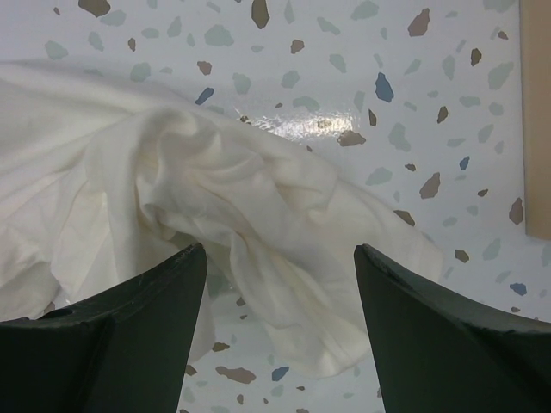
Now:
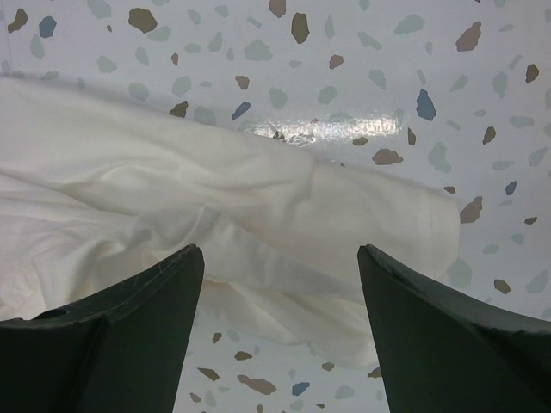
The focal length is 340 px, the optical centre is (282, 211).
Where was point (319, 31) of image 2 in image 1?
[279, 16]
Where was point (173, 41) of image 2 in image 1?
[129, 26]
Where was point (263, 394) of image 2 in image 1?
[243, 383]
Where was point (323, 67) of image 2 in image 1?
[285, 52]
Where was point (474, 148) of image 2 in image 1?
[430, 127]
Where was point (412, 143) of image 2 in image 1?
[373, 124]
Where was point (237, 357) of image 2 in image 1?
[214, 349]
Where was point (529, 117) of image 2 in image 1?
[475, 97]
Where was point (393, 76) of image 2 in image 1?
[352, 60]
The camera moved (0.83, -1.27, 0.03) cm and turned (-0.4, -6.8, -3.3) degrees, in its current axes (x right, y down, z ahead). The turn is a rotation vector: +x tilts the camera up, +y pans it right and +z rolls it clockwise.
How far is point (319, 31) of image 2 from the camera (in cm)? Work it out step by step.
Match in image 1: (279, 16)
Lens distortion: small
With the camera's turn undone = (279, 16) rotated by (0.4, 6.8, 3.3) degrees = (331, 13)
Disparity in y = 13 − 31 = -18 px
Pixels from centre = 13 − 211 = -198 px
Depth = (focal length × move down − pixels from centre × move ahead) / disparity = (340 × (-1.27) − (-198) × 0.03) / (-18) = (-431.8 − (-5.94)) / (-18) = -425.86 / (-18) = 23.7 cm
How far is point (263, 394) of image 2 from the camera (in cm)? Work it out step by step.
Match in image 1: (243, 383)
Lens distortion: small
With the camera's turn undone = (243, 383) rotated by (0.4, 6.8, 3.3) degrees = (274, 377)
Disparity in y = 377 − 394 = -17 px
Pixels from centre = 377 − 211 = 166 px
Depth = (focal length × move down − pixels from centre × move ahead) / disparity = (340 × (-1.27) − 166 × 0.03) / (-17) = (-431.8 − 4.98) / (-17) = -436.78 / (-17) = 25.7 cm
